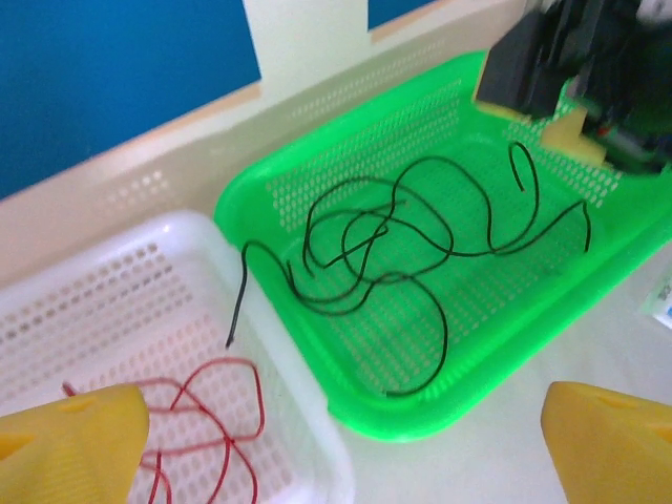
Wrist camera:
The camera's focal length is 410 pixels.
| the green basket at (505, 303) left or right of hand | right |
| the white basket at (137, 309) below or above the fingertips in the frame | above |
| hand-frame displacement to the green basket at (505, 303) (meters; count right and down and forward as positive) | [0.156, 0.141, 0.261] |
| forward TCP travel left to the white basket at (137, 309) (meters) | 0.240 |
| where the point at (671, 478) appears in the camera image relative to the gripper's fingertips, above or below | below |
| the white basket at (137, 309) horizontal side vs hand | left |
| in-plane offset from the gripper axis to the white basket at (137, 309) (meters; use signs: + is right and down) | [-0.183, 0.135] |
